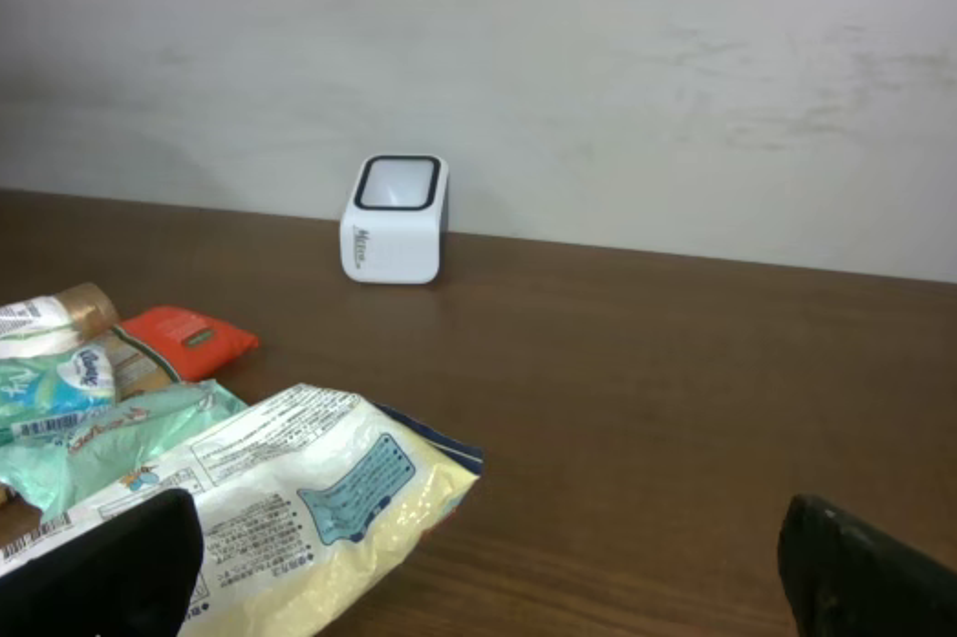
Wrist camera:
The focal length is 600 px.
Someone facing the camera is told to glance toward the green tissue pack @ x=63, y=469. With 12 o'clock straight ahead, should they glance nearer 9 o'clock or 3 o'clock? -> 3 o'clock
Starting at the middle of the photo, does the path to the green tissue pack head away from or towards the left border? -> towards
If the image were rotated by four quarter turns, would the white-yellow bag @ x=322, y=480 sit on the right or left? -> left
